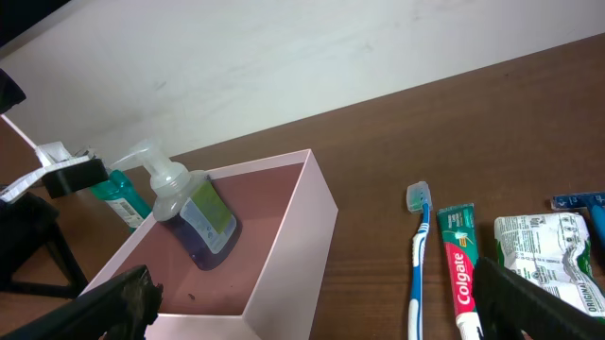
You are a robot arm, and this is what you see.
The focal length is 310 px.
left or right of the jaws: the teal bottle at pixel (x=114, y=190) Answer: left
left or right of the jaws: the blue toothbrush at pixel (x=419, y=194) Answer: right
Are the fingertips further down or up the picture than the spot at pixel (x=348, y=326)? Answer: up
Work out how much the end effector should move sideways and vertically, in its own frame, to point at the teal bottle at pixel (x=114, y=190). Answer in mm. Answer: 259mm left; 132mm down
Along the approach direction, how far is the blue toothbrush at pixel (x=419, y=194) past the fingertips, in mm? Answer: 216mm
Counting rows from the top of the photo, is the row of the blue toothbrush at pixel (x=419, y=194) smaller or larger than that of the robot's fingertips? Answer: smaller
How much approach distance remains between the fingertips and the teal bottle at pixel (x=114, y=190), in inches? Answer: 11.8in
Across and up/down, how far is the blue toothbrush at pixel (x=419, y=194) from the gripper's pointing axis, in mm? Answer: 126mm right; 89mm down
